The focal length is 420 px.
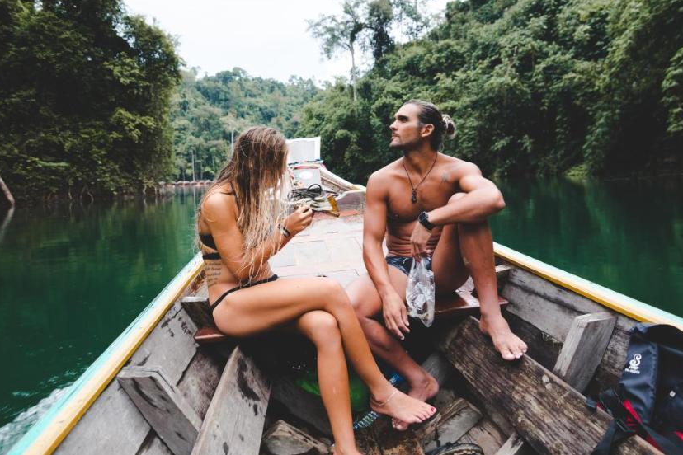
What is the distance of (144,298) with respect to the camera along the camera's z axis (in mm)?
5407

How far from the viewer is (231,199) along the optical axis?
5.34 feet

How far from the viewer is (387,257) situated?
2.17 m

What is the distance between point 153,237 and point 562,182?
44.9 ft

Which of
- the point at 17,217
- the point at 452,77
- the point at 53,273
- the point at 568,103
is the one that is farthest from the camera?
the point at 452,77

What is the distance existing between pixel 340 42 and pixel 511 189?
16660 millimetres

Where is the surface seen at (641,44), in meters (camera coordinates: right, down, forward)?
(7.62, -4.69, 10.27)

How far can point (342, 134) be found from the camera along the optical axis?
24.3 metres

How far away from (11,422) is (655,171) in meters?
16.3

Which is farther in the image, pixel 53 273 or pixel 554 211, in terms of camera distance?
pixel 554 211

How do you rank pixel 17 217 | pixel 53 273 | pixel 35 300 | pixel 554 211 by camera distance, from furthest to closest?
pixel 17 217 → pixel 554 211 → pixel 53 273 → pixel 35 300

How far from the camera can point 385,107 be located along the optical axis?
870 inches

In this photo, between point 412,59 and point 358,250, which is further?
point 412,59

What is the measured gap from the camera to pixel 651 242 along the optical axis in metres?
6.15

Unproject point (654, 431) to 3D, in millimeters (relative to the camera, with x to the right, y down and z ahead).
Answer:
(868, 553, 1256)

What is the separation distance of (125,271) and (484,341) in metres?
6.34

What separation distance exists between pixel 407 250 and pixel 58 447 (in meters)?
1.56

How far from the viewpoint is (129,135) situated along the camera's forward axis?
16950mm

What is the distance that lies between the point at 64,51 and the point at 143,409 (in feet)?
61.9

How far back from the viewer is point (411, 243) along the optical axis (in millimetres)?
2153

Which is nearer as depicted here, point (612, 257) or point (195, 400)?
point (195, 400)

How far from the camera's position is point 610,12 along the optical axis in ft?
41.8

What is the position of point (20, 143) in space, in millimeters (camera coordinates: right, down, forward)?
(-11821, -3180, 14842)
